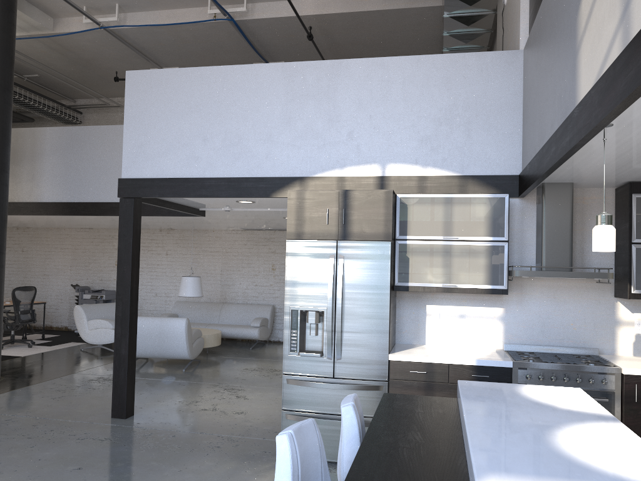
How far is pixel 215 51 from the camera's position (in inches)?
372

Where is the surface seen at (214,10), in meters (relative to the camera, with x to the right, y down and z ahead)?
(-1.53, -3.42, 7.98)

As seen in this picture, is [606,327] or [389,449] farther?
[606,327]

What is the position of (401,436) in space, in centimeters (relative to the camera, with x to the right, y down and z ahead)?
(33, 76, 225)

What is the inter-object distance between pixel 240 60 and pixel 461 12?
13.7 ft

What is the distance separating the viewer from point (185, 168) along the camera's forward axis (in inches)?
215

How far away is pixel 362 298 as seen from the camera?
14.3ft

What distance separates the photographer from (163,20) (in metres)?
8.49

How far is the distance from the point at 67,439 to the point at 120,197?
2316 mm

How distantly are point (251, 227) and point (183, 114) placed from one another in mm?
5256

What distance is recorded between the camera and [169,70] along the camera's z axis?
18.2 ft

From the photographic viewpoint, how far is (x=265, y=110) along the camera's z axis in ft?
17.4

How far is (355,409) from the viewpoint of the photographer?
249 centimetres

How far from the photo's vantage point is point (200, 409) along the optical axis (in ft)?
19.5

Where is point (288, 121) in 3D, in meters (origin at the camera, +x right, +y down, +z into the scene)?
(-0.30, -1.21, 5.26)

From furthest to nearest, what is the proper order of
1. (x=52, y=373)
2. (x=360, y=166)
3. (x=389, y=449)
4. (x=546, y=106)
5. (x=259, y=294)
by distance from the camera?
(x=259, y=294) → (x=52, y=373) → (x=360, y=166) → (x=546, y=106) → (x=389, y=449)

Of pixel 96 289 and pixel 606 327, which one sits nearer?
pixel 606 327

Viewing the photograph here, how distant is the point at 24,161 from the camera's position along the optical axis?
8.17 m

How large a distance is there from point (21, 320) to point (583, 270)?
905cm

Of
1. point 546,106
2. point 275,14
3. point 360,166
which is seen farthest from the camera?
point 275,14

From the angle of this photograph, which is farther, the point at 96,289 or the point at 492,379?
the point at 96,289

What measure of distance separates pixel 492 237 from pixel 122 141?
556cm

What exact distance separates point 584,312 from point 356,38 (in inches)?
231
